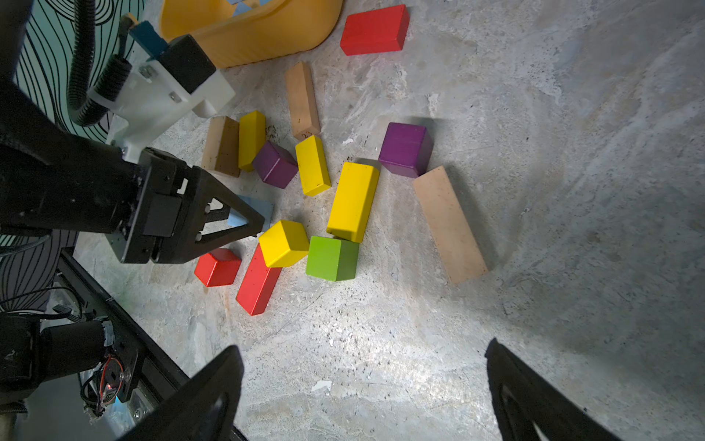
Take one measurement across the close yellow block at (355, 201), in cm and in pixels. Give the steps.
True size ~ 3.2 cm
Opposite edges: (335, 196), (371, 206)
Size in pixels = sqrt((371 - 335)**2 + (206 - 196)**2) = 37 px
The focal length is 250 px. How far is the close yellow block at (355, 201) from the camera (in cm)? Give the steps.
Distance from the camera = focal length * true size / size in pixels = 250 * 3.2 / 37 = 21.6 cm
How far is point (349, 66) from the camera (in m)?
0.248
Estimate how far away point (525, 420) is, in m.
0.078
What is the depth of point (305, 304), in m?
0.231
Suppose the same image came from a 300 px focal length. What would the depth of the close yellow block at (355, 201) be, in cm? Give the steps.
Distance from the camera = focal length * true size / size in pixels = 300 * 3.2 / 37 = 25.9 cm
